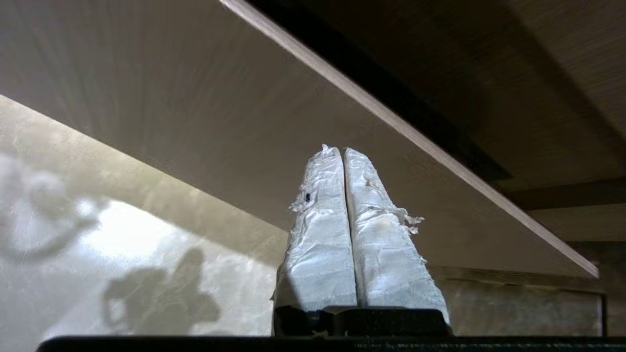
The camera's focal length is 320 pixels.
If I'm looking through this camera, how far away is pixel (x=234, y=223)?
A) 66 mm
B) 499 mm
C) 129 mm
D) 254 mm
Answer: B)
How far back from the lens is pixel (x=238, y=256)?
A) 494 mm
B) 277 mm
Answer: A)
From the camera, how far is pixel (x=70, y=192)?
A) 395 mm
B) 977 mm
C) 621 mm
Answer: A)
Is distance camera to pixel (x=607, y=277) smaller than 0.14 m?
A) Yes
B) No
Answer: B)
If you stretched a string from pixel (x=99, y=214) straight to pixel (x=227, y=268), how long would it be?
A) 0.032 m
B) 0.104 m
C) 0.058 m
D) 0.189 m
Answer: D)
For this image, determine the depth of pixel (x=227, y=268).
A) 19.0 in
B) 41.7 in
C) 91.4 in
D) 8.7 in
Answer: A)
